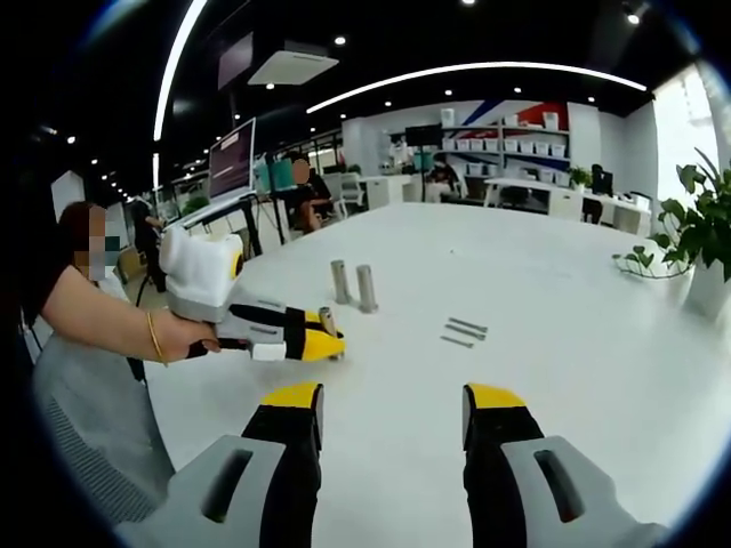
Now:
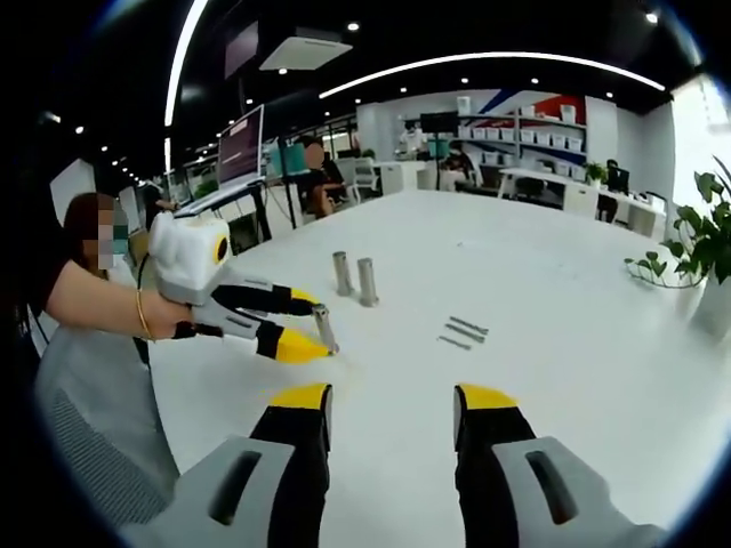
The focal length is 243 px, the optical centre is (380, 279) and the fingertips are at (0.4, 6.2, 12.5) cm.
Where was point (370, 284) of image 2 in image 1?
[369, 291]
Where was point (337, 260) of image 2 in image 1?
[335, 269]
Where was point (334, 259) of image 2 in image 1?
[331, 268]
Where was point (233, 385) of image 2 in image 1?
[235, 397]
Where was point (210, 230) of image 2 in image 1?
[228, 244]
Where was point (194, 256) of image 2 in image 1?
[214, 271]
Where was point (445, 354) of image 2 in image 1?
[447, 353]
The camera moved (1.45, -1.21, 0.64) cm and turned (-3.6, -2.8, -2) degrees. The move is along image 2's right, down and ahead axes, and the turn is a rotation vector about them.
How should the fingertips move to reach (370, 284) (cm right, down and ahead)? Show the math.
Same point in image 1: (369, 291)
Lens distortion: small
Corrected for the turn = (369, 291) rotated by (3.6, 2.8, 2) degrees = (381, 276)
Shift in x = 381 - 370 = 11 px
Pixels from centre = 381 - 380 = 1 px
Depth = (focal length * move right - pixels from centre * move ahead) / shift = (243 * 1.45 - 1 * 0.64) / 11 = (352.35 - 0.64) / 11 = 351.71 / 11 = 32.0 cm
Right of the camera = (x - centre x) * depth / focal length = (370 - 380) * 32.0 / 243 = -1.3 cm
Down from the camera = (y - centre y) * depth / focal length = (284 - 279) * 32.0 / 243 = 0.7 cm
From the fingertips = (right, down, depth) - fingertips = (-1.3, 0.7, 32.0) - (0.4, 6.2, 12.5) = (-1.7, -5.5, 19.5) cm
Would the fingertips close on that exact spot? no
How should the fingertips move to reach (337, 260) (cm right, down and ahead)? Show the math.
Same point in image 1: (335, 269)
Lens distortion: small
Corrected for the turn = (335, 269) rotated by (3.6, 2.8, 2) degrees = (348, 252)
Shift in x = 348 - 337 = 11 px
Pixels from centre = 348 - 380 = -32 px
Depth = (focal length * move right - pixels from centre * move ahead) / shift = (243 * 1.45 - (-32) * 0.64) / 11 = (352.35 - (-20.48)) / 11 = 372.83 / 11 = 33.9 cm
Right of the camera = (x - centre x) * depth / focal length = (337 - 380) * 33.9 / 243 = -6.0 cm
Down from the camera = (y - centre y) * depth / focal length = (260 - 279) * 33.9 / 243 = -2.7 cm
From the fingertips = (right, down, depth) - fingertips = (-6.0, -2.7, 33.9) - (0.4, 6.2, 12.5) = (-6.4, -8.9, 21.4) cm
Would the fingertips close on that exact spot? no
